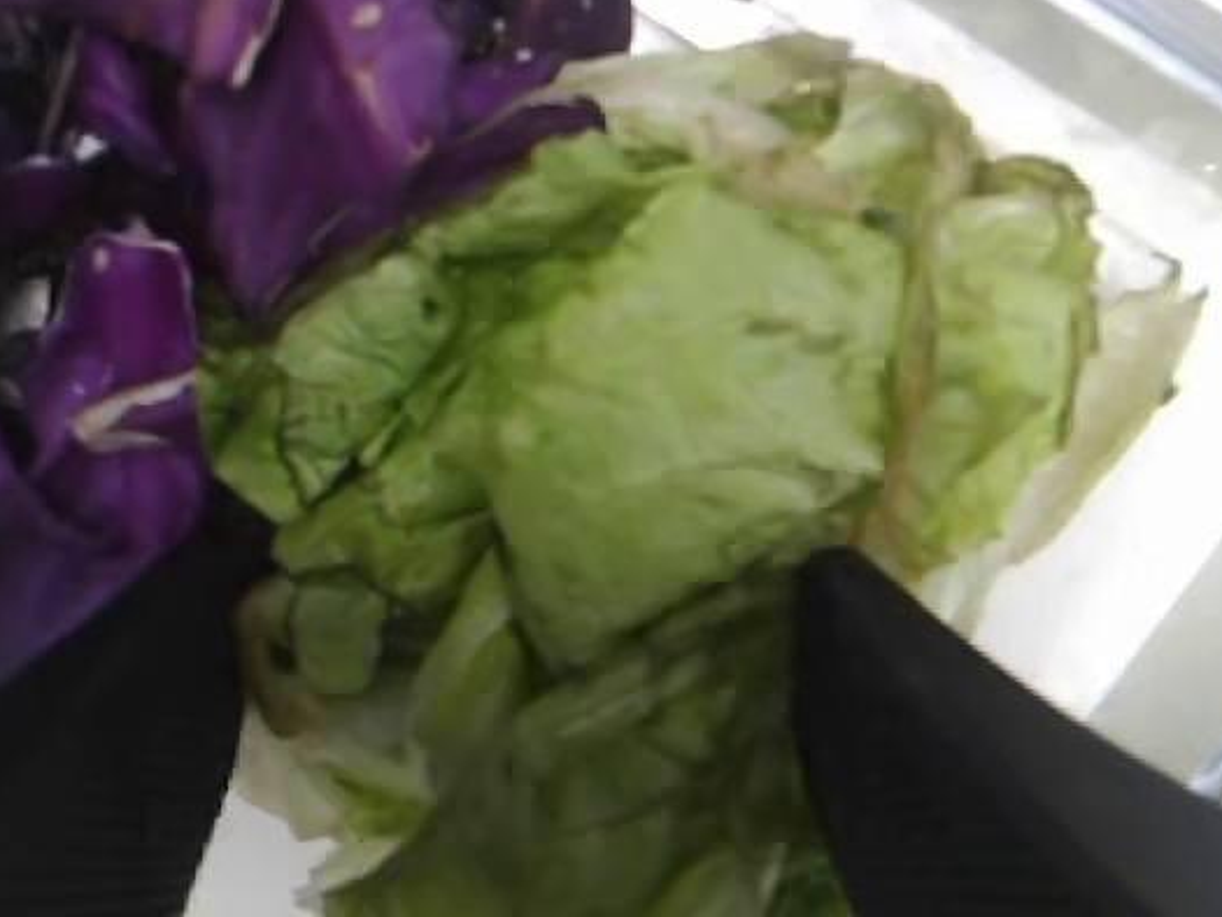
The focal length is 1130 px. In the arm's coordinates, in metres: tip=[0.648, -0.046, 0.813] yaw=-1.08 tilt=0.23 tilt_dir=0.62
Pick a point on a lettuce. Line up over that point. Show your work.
Lettuce: at (652, 406)
Going straight down, the gripper lands at: (517, 637)
Error right in the image ~ 0.012 m
Error up in the image ~ 0.027 m
Image right, in the arm's axes = (cos(yaw), sin(yaw)) = (cos(-1.08), sin(-1.08)) = (0.471, -0.882)
Image up, in the arm's axes = (-sin(yaw), cos(yaw)) = (0.882, 0.471)
Move = error right * image right + error up * image up = 0.012 * (0.471, -0.882) + 0.027 * (0.882, 0.471) = (0.029, 0.002) m
Goal = tip + move = (0.648, -0.046) + (0.029, 0.002) = (0.677, -0.044) m
Distance to move = sqrt(0.029**2 + 0.002**2) = 0.029 m
Lined up already (within 0.02 m)? 0.029 >= 0.02, so no
